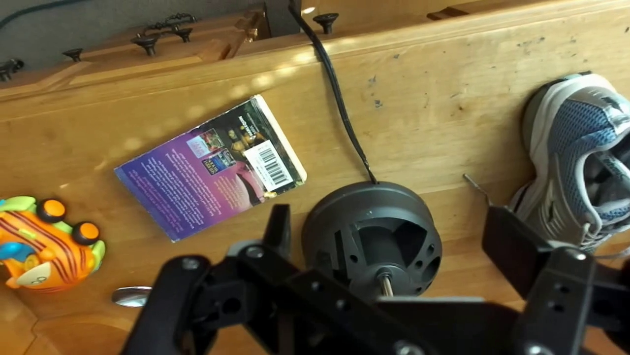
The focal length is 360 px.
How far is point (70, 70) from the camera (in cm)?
44.3
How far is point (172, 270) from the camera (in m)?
0.10
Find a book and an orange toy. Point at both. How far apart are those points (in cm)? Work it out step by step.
Book: at (226, 165), depth ≈ 37.3 cm
Orange toy: at (51, 252), depth ≈ 38.7 cm
Difference in the image plane ≈ 21.2 cm
Depth difference = 38.7 − 37.3 = 1.4 cm
Straight-line distance = √(difference in the image plane² + depth difference²) = √(21.2² + 1.4²) = 21.2 cm
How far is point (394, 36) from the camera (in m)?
0.35
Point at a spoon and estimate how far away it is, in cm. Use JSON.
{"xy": [128, 296], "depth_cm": 47.7}
